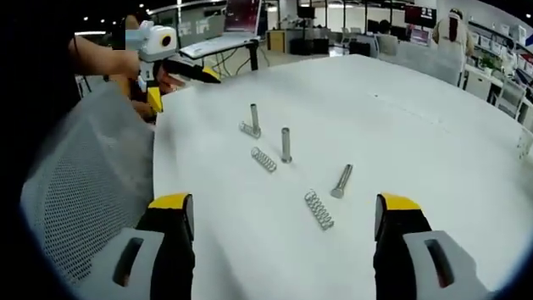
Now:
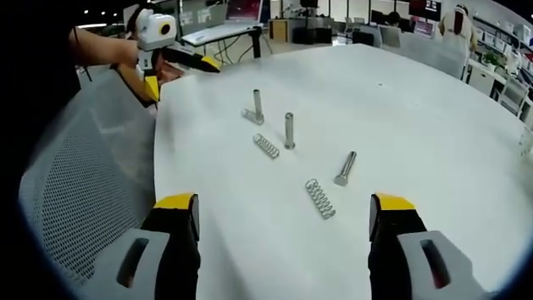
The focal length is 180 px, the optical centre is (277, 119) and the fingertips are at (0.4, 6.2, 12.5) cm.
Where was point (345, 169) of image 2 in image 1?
[341, 181]
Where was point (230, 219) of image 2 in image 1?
[228, 231]
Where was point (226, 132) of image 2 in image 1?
[224, 145]
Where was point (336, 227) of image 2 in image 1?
[335, 238]
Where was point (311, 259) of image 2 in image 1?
[310, 269]
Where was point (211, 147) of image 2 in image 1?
[210, 159]
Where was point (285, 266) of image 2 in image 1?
[285, 276]
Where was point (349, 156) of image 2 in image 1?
[345, 169]
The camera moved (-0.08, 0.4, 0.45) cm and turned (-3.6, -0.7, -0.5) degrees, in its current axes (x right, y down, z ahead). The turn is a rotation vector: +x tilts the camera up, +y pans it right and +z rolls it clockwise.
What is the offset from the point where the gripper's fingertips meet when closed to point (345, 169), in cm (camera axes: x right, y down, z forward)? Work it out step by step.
In image 1: (341, 181)
Lens distortion: small
Without the rotation = (341, 181) rotated by (3.6, 0.7, 0.5) degrees = (342, 169)
Shift in x = 342 - 345 = -3 px, too small to triangulate
Depth by eye ≈ 22.1 cm
Right of the camera ≈ 8.9 cm
Down from the camera ≈ 6.6 cm
From the fingertips = (right, down, depth) - fingertips = (8.9, 6.6, 22.1) - (0.4, 6.2, 12.5) = (8.5, 0.4, 9.6) cm
Between the fingers? no
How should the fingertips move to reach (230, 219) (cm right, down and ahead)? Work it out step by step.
In image 1: (228, 231)
Lens distortion: too large to triangulate
Depth by eye ≈ 17.8 cm
Right of the camera ≈ -5.5 cm
Down from the camera ≈ 11.6 cm
From the fingertips = (right, down, depth) - fingertips = (-5.5, 11.6, 17.8) - (0.4, 6.2, 12.5) = (-5.9, 5.4, 5.3) cm
Between the fingers? no
